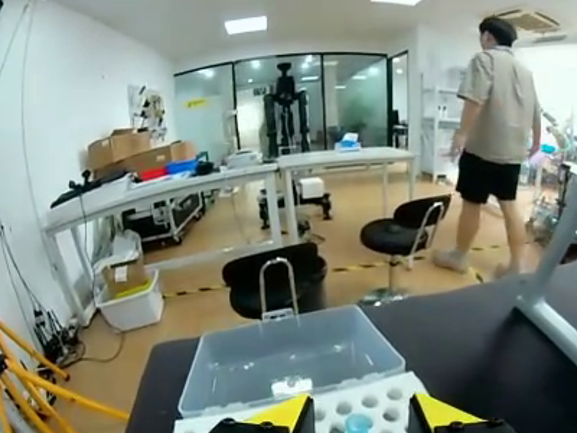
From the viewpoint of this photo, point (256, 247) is 2.018 m away.
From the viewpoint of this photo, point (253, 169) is 1.548 m away.
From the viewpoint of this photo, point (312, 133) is 5.590 m away.
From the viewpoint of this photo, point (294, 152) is 3.026 m away.
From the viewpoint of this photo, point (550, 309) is 0.215 m away.
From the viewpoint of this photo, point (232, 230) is 3.023 m away.
